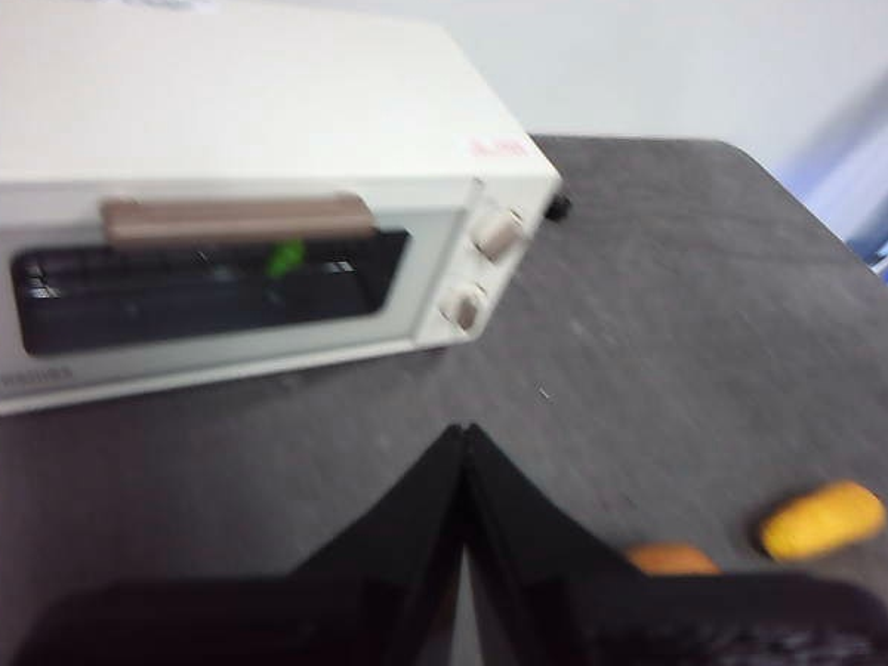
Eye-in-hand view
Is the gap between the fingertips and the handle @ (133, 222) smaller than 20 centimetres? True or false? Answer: False.
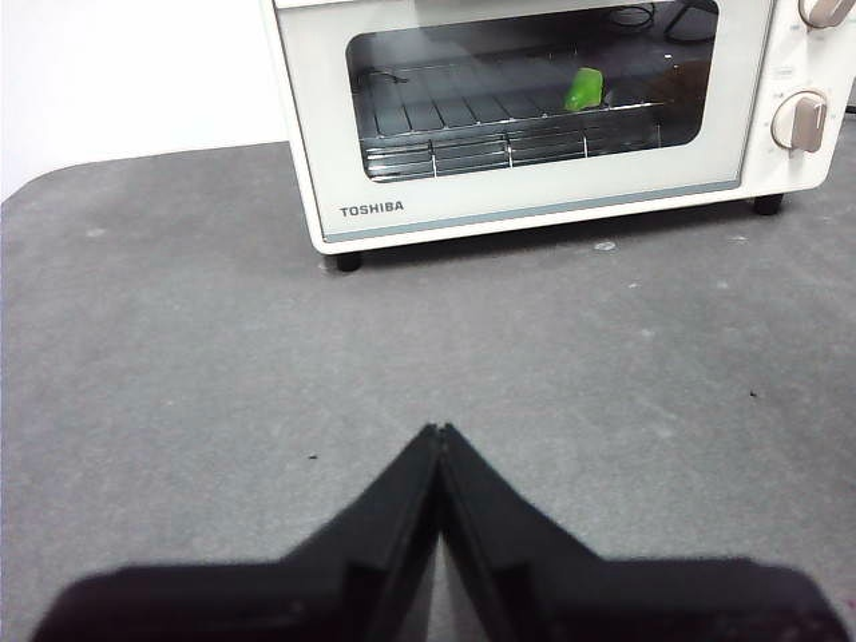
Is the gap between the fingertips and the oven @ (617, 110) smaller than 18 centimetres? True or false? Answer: False.
